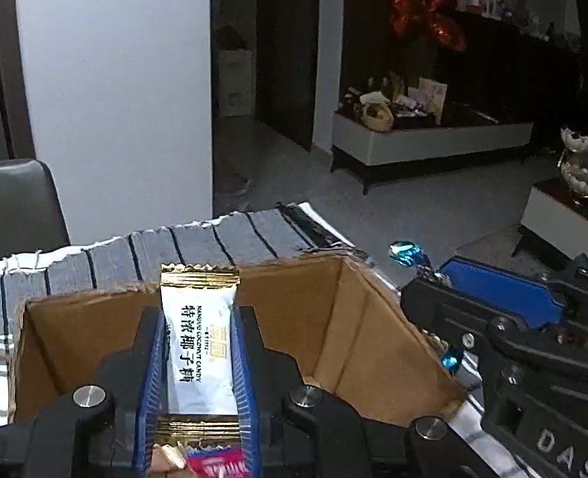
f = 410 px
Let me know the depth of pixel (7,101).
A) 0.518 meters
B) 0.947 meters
B
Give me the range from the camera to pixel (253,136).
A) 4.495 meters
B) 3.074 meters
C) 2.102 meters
B
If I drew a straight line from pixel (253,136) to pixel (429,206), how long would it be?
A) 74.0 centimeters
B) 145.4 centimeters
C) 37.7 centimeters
B
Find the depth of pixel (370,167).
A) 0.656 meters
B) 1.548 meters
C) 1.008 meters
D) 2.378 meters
D
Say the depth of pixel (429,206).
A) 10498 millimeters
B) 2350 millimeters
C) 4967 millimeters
B
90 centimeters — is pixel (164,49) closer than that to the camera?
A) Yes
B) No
B
